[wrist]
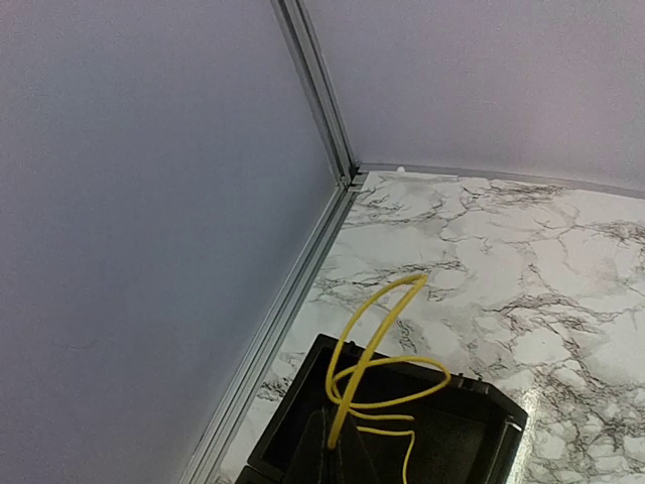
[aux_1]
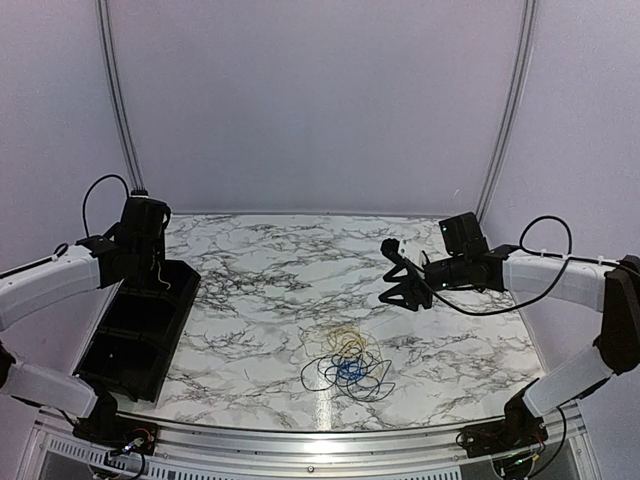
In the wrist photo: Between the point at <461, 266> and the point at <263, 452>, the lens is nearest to the point at <263, 452>.
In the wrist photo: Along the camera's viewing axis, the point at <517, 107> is 373 mm out.
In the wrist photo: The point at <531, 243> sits 353 mm from the camera.
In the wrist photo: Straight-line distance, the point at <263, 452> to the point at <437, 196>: 375 mm.
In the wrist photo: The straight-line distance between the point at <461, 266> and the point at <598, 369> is 190 mm.
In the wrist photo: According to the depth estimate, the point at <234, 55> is 338 mm from the camera.
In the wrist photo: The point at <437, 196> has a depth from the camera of 447 mm.
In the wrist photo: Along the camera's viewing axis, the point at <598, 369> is 238 mm out.
